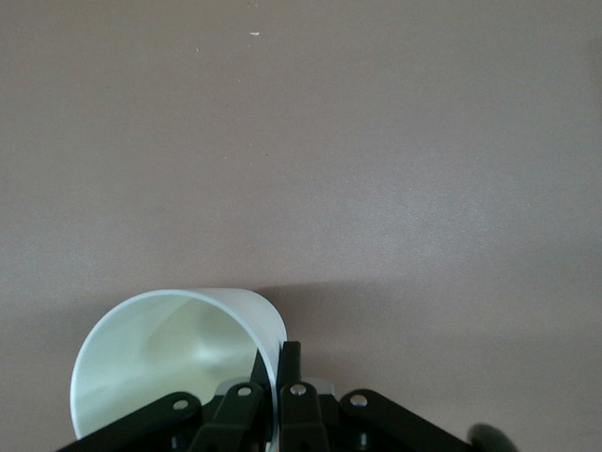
**Find the difference in distance from the camera, the surface at column 233, row 166 versus the surface at column 265, row 419.**
around 109 mm

**Camera-to-cup at column 180, row 363 range?**
around 194 mm

**How far from the camera would you say the surface at column 486, row 100 is?**
around 227 mm

**How far off is the surface at column 523, row 159 from whoever took this picture?**
around 222 mm

**Calculate the distance from the cup at column 180, row 363 to the surface at column 265, row 419.**
around 90 mm

**How far back from the lens is the surface at column 102, row 294?**
around 226 mm

**what is distance of the surface at column 499, row 413 to the camera**
around 208 mm

